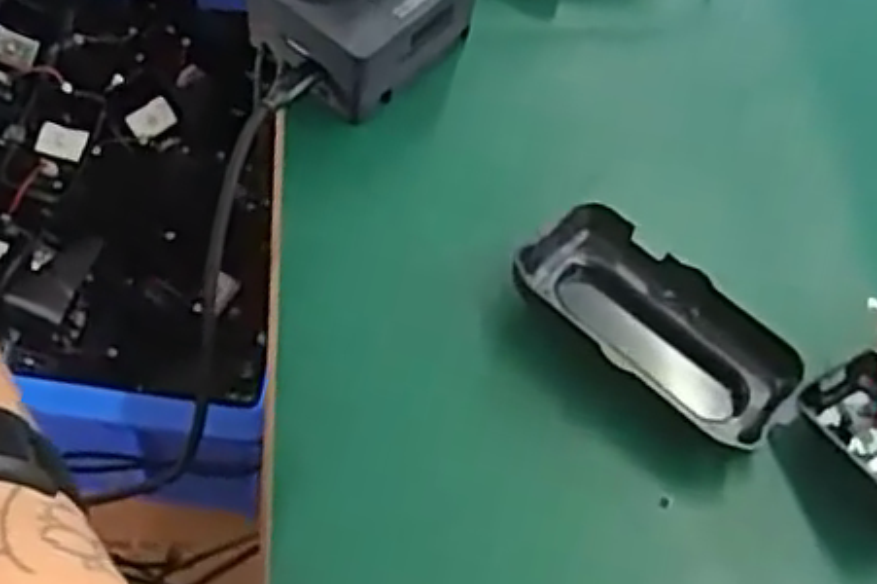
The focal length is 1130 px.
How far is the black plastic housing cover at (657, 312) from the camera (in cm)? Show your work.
Edges: (538, 237), (777, 417)
Real span ≈ 11.5 cm
Span in pixels = √((777 - 538)² + (417 - 237)²) = 299 px
Depth = focal length × real span / span in pixels = 1130 × 11.5 / 299 = 43.5 cm
